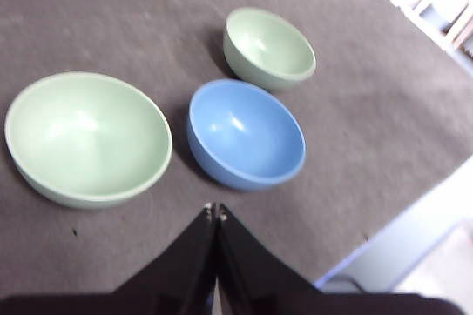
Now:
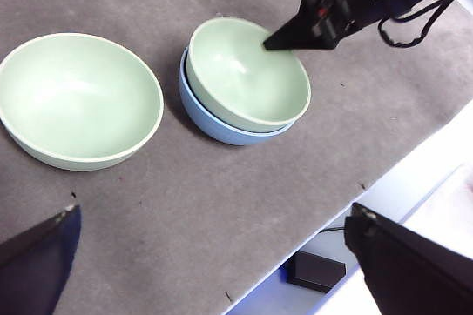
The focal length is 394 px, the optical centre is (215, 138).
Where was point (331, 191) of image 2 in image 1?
[335, 241]
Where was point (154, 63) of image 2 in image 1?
[164, 105]
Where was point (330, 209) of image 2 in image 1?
[333, 259]
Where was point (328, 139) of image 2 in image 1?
[332, 189]
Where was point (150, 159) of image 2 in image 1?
[154, 200]
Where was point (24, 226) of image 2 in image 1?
[23, 263]
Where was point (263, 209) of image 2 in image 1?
hidden
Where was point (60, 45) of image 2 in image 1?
[74, 84]
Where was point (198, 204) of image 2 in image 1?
hidden
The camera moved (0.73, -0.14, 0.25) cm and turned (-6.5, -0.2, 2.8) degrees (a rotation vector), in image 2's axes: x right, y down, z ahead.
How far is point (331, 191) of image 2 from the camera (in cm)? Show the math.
In image 1: (335, 241)
Lens distortion: small
Corrected for the turn = (335, 241) rotated by (6.5, 0.2, -2.8) degrees = (338, 189)
Disparity in x = 338 - 331 = 7 px, too small to triangulate
Depth: about 45.3 cm
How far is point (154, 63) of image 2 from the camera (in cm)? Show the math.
In image 1: (164, 105)
Lens distortion: small
Corrected for the turn = (164, 105) rotated by (6.5, 0.2, -2.8) degrees = (162, 62)
Disparity in x = 162 - 154 = 8 px, too small to triangulate
Depth: about 46.6 cm
